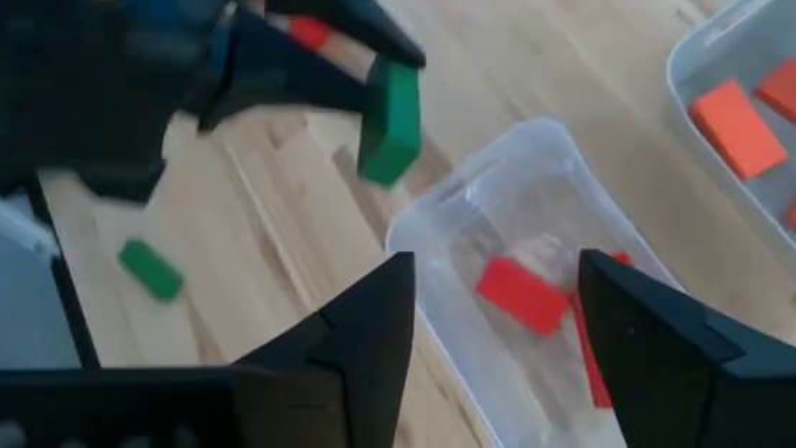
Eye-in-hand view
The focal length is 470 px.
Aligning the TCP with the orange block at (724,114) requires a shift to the right.
